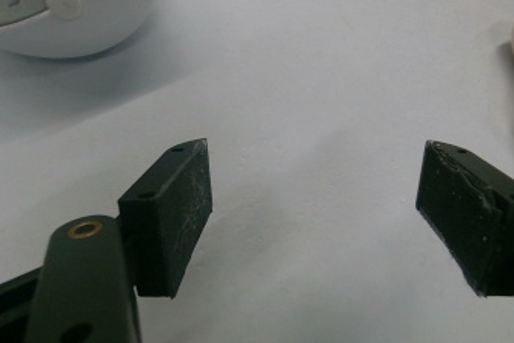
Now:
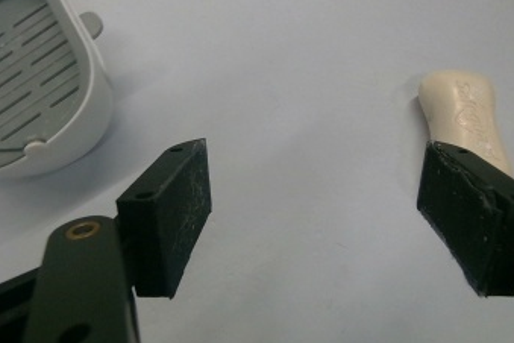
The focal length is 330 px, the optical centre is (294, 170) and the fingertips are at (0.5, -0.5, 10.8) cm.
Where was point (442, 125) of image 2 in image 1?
out of view
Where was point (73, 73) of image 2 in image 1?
out of view
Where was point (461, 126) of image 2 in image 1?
out of view
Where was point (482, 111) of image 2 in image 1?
out of view
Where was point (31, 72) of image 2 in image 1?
out of view
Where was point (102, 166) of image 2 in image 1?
[133, 68]
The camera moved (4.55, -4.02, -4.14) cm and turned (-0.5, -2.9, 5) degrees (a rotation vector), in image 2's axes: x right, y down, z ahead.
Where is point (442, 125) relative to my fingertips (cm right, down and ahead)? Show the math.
Match in image 1: out of view, so can't triangulate
Depth ~ 20.7 cm
Right of the camera = (x - centre x) * depth / focal length = (442 - 294) * 20.7 / 330 = 9.3 cm
Down from the camera = (y - centre y) * depth / focal length = (125 - 170) * 20.7 / 330 = -2.8 cm
From the fingertips = (right, down, depth) - fingertips = (9.3, -2.8, 20.7) - (0.5, -0.5, 10.8) = (8.8, -2.3, 9.9) cm
Would closing now pinch that exact spot? no
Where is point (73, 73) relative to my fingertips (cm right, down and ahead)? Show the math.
Match in image 1: out of view, so can't triangulate
Depth ~ 18.0 cm
Right of the camera = (x - centre x) * depth / focal length = (73 - 294) * 18.0 / 330 = -12.1 cm
Down from the camera = (y - centre y) * depth / focal length = (73 - 170) * 18.0 / 330 = -5.3 cm
From the fingertips = (right, down, depth) - fingertips = (-12.1, -5.3, 18.0) - (0.5, -0.5, 10.8) = (-12.6, -4.8, 7.2) cm
Would closing now pinch that exact spot? no
